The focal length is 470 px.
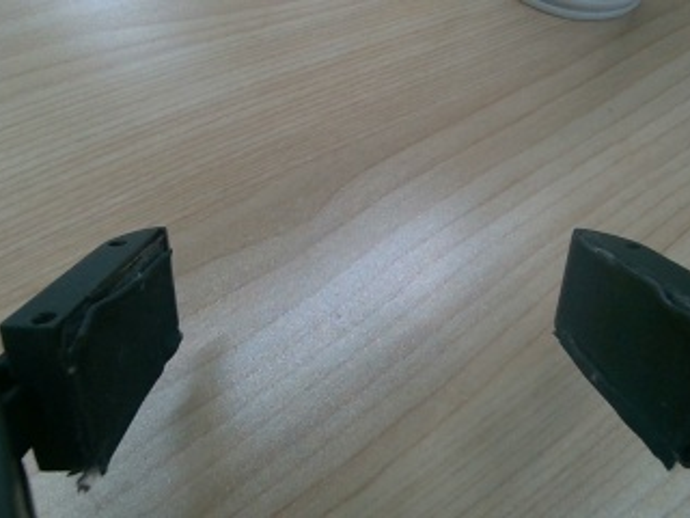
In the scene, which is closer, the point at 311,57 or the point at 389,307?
the point at 389,307

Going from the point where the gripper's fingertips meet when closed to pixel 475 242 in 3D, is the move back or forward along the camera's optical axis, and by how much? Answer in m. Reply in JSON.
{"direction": "forward", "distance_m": 0.029}

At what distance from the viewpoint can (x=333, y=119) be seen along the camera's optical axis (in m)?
0.16

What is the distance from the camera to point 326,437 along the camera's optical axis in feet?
0.36

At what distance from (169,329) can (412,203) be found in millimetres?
82

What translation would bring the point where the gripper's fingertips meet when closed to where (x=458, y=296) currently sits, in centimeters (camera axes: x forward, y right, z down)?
(1.9, 2.3, 0.9)

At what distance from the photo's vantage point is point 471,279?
0.13 metres

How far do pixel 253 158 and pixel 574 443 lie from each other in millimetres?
120

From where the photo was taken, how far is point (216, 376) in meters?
0.12

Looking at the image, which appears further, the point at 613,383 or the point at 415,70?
the point at 415,70

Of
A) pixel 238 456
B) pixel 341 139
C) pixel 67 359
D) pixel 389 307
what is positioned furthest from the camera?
pixel 341 139

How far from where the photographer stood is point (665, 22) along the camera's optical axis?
20.2 cm

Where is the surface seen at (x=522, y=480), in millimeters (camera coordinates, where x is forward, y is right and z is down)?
(109, 42, 52)

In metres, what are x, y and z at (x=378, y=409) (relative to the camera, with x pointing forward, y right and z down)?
(0.115, 0.008, 0.037)

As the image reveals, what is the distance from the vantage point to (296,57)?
0.573 feet

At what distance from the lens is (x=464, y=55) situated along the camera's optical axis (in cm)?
18.2

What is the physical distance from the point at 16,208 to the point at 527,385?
0.15 metres

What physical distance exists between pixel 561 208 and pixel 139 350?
5.06 inches

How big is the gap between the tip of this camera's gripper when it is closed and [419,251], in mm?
29

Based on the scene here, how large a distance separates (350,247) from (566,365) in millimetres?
66

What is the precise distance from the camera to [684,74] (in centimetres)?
18.6

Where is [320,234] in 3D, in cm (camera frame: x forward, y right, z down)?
(13.8, -0.7, -0.7)

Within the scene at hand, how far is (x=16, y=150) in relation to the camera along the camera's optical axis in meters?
0.14

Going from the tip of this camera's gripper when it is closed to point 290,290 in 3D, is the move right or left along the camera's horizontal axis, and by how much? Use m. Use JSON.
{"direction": "left", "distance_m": 0.023}

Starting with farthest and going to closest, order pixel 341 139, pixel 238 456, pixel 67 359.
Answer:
pixel 341 139 → pixel 238 456 → pixel 67 359

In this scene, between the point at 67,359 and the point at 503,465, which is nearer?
the point at 67,359

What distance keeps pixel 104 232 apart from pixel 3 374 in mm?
74
